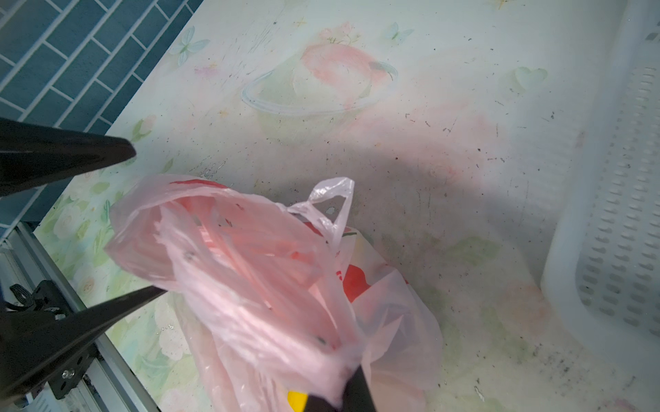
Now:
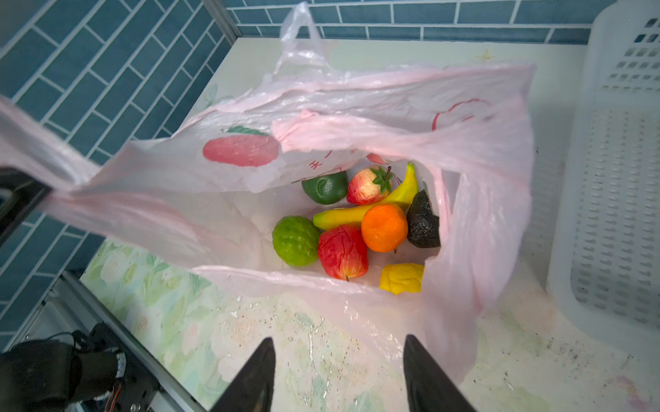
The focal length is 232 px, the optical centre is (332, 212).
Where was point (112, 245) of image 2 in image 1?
[68, 198]
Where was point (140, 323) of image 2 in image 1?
[86, 283]
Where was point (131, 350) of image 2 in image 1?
[73, 311]
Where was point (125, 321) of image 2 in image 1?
[72, 280]
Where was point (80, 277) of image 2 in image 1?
[34, 230]
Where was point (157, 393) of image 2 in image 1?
[94, 361]
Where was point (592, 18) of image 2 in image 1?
out of view
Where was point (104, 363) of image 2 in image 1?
[37, 324]
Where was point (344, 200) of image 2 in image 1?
hidden
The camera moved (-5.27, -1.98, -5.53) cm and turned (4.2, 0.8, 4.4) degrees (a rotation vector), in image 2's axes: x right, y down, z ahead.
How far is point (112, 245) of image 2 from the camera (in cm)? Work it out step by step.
Same point in image 1: (68, 198)
Lens distortion: small
With the camera's turn undone = (68, 198) rotated by (-4.2, -0.8, -4.4) degrees = (60, 236)
Disparity in x = 60 - 112 = -52 px
Pixels from centre = 60 - 332 = -272 px
Depth = (focal length × move right - pixels from centre × move ahead) / disparity = (232 × (-5.27) - (-272) × (-5.53)) / (-52) = (-1222.64 - 1504.16) / (-52) = -2726.8 / (-52) = 52.4 cm
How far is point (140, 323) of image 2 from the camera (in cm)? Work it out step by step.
Same point in image 1: (86, 283)
Lens distortion: small, but non-square pixels can throw off triangulation
Estimated depth ≈ 43.1 cm
